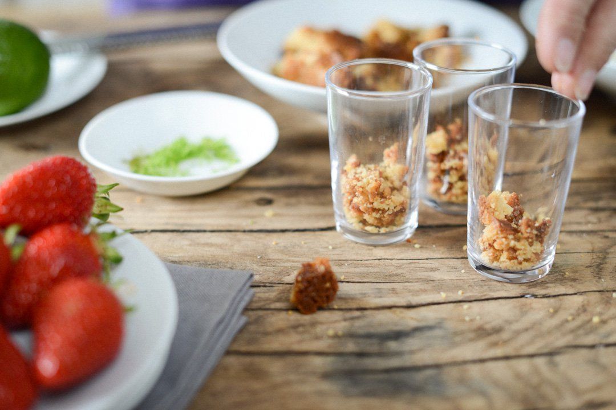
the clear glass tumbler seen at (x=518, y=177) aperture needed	4.5 cm
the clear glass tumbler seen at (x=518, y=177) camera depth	41.4 cm
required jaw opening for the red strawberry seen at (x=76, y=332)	3.2 cm
